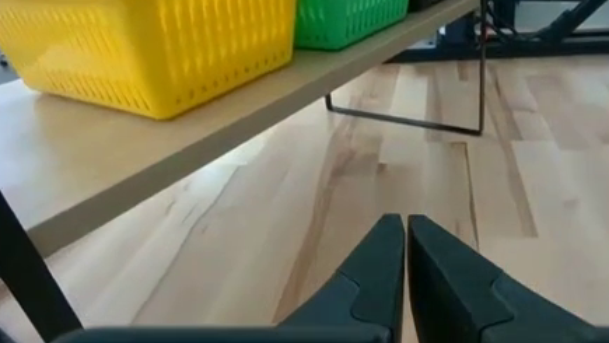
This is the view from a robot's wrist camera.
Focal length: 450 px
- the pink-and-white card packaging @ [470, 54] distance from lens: no pink-and-white card packaging in this image
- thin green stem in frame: nope
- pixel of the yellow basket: [151, 11]
